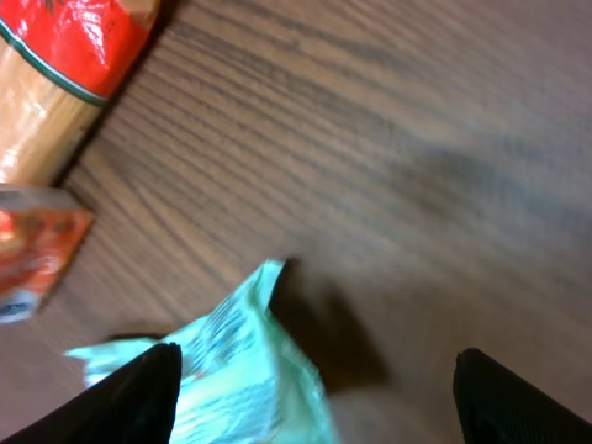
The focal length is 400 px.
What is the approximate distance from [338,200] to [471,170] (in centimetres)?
5.7

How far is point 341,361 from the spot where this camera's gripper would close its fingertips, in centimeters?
8.9

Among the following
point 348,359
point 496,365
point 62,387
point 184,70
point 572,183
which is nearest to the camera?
point 496,365

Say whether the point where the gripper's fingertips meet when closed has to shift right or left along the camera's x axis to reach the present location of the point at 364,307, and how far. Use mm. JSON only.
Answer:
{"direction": "right", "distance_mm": 25}

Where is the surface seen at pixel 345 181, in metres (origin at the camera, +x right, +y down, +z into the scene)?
(0.022, -0.018, 0.175)

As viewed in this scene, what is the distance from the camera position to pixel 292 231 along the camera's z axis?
0.602 feet

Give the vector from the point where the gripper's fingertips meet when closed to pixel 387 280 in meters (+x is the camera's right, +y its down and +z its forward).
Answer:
(0.035, -0.009, 0.076)

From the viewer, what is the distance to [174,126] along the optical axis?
20.2 cm

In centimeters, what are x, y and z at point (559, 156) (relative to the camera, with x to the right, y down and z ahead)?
(10.3, -2.6, 14.9)

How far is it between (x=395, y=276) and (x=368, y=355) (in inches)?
1.46

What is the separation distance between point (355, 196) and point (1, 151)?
0.17m

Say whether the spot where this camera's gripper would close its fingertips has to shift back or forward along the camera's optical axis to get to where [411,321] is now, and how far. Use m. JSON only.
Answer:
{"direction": "forward", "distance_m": 0.073}

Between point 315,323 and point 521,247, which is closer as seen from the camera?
point 521,247

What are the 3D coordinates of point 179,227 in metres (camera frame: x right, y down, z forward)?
(-0.057, 0.003, 0.202)

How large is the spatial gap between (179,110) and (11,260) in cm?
10.4

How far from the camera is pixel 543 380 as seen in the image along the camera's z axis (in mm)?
152

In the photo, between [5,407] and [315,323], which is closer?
[315,323]

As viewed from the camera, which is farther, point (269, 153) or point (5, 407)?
point (5, 407)

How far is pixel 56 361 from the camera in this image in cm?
22.9

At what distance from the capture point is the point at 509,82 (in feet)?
0.51

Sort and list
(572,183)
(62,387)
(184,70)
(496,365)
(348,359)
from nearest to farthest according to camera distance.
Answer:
(496,365) < (572,183) < (348,359) < (184,70) < (62,387)

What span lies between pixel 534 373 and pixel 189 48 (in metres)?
0.21

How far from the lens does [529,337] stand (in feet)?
0.50

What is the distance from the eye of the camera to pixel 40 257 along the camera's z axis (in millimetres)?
204

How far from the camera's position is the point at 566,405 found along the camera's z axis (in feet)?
0.49

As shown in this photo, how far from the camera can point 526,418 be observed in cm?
6.1

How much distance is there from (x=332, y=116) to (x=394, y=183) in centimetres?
4.0
